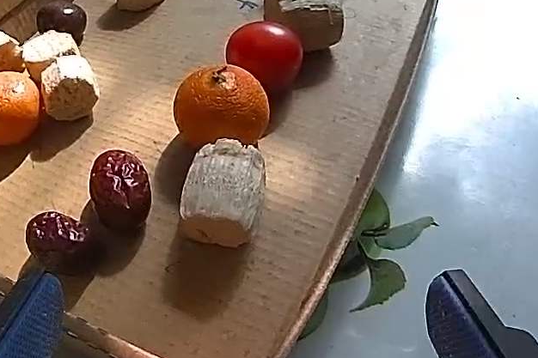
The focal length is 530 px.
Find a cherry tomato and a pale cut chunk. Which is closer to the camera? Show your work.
Cherry tomato: pixel (265, 54), depth ≈ 20.2 cm
Pale cut chunk: pixel (223, 191), depth ≈ 15.8 cm
Comparison: 15.8 < 20.2
Answer: pale cut chunk
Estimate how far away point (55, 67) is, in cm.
20.6
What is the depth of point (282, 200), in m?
0.182
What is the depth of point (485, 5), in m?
0.266
